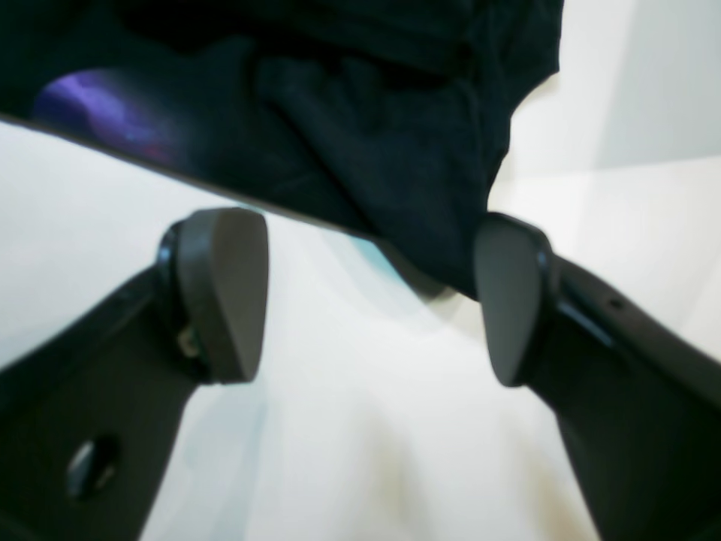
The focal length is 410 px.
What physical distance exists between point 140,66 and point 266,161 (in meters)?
0.069

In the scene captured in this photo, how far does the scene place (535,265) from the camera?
0.256ft

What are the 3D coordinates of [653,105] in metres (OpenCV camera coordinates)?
(0.200, -0.113, 0.274)

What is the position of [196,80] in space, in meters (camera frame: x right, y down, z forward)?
(-0.077, -0.090, 0.196)

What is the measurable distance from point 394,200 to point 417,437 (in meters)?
0.124

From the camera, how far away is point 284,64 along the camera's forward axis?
208mm

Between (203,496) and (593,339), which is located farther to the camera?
(203,496)

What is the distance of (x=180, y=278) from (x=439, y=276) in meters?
0.140

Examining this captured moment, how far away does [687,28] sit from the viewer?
288 millimetres

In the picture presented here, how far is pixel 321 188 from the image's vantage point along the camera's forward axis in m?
0.209

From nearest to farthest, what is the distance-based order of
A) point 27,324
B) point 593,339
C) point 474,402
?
point 593,339 < point 27,324 < point 474,402

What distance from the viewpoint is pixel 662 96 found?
10.91 inches

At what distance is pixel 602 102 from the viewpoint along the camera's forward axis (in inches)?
10.38

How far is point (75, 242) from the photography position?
185 mm

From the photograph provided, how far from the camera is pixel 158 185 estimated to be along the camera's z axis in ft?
0.640

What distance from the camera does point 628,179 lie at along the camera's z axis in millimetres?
264

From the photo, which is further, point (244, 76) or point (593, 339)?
point (244, 76)

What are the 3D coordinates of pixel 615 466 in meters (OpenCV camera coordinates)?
(0.042, 0.032, 0.067)

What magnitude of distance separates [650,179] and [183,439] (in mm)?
316

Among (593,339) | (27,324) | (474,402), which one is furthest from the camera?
(474,402)

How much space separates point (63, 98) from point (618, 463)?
233mm

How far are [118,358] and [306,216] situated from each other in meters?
0.148
